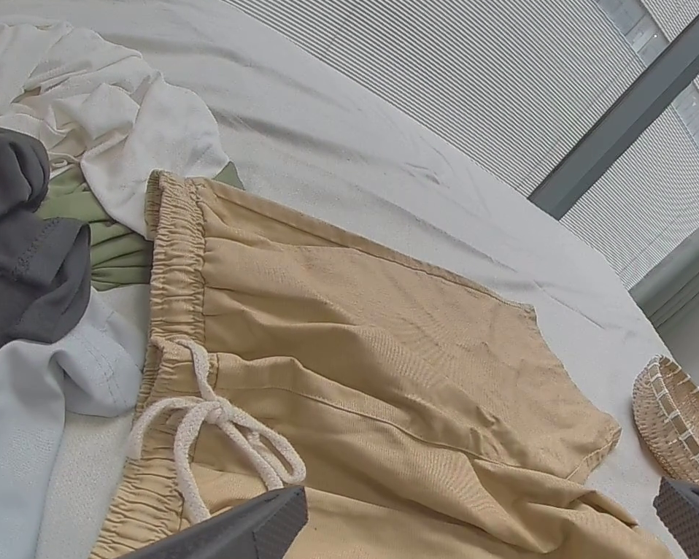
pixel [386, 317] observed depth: 33.6 centimeters.
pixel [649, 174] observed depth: 113.5 centimeters.
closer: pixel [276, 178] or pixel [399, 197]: Pixel [276, 178].
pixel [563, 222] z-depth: 129.6 centimeters.
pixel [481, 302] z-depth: 44.2 centimeters.
